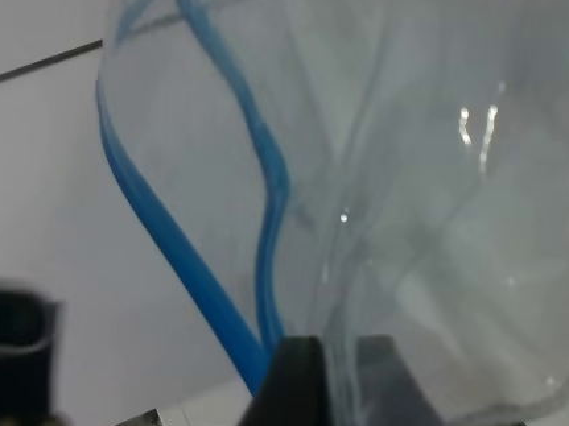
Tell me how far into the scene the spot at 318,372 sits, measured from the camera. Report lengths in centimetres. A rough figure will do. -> About 10 cm from the camera.
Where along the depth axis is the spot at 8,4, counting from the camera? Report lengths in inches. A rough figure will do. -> The camera is 23 in from the spot at 8,4.
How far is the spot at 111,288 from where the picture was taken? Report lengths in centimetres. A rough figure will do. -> I'd estimate 72 cm.
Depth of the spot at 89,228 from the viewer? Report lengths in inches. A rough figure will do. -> About 27 in from the camera.
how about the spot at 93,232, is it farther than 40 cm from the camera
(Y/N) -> Y.
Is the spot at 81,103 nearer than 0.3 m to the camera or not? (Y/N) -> N.
